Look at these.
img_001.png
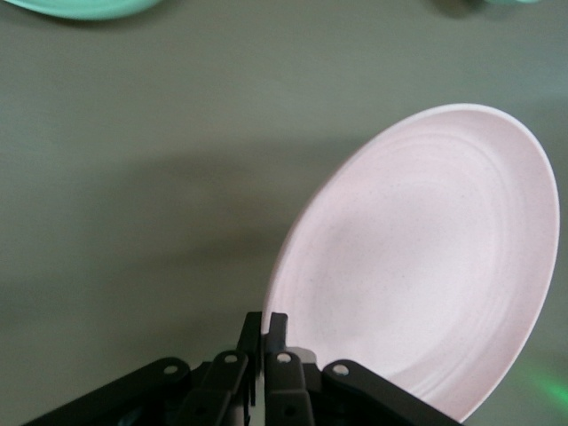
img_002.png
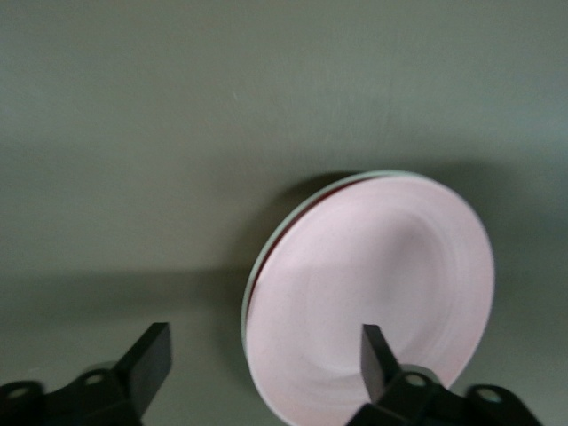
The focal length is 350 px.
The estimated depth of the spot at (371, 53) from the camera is 23 cm.
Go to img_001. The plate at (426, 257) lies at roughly 20 cm from the camera.
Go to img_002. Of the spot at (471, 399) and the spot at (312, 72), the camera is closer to the spot at (471, 399).
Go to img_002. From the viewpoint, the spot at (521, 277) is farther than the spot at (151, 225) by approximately 10 cm.
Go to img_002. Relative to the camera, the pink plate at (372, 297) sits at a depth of 25 cm.
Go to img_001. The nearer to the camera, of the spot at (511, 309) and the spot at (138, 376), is the spot at (138, 376).
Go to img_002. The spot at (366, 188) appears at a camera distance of 23 cm.
